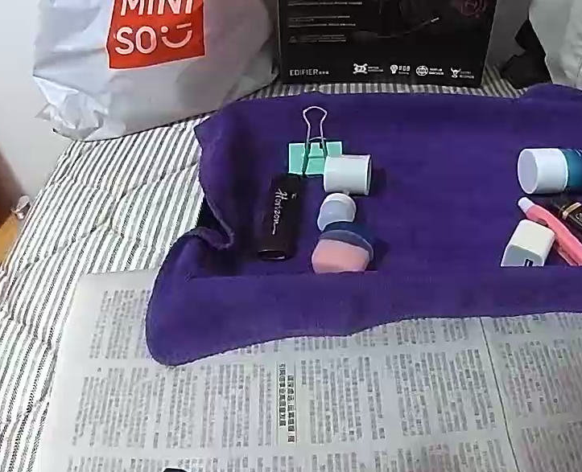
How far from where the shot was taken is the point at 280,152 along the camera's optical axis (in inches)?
16.06

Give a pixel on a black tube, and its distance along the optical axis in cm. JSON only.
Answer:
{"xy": [280, 218], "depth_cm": 34.0}

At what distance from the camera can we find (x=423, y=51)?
46.8 centimetres

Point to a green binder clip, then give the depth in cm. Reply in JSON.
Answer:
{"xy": [314, 151], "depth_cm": 38.2}

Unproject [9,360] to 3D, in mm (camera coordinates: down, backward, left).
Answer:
(74, -303, 205)

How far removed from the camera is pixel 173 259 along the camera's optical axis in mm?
293

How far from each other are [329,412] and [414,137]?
0.255 m

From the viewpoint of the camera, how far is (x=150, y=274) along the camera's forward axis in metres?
0.335

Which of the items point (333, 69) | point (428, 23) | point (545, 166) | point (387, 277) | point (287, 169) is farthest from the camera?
point (333, 69)

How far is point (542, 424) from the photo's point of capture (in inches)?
8.85

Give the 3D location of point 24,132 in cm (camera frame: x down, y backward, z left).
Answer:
(-17.2, -66.3, 40.8)

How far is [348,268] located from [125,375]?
5.93 inches

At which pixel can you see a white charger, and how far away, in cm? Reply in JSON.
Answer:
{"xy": [527, 244], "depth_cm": 28.0}

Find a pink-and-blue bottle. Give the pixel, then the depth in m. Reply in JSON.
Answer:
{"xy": [340, 242], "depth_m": 0.306}

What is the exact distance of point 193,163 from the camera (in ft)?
1.408

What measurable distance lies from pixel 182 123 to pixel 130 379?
283mm

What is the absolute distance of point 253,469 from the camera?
230mm

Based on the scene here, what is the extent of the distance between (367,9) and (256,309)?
0.322 metres

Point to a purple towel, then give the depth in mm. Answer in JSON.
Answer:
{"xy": [441, 290], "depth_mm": 265}

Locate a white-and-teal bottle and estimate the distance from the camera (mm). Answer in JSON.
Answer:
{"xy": [567, 170], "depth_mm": 326}

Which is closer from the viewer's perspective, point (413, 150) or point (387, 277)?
point (387, 277)

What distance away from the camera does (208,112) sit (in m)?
0.482

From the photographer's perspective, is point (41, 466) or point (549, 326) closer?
point (41, 466)
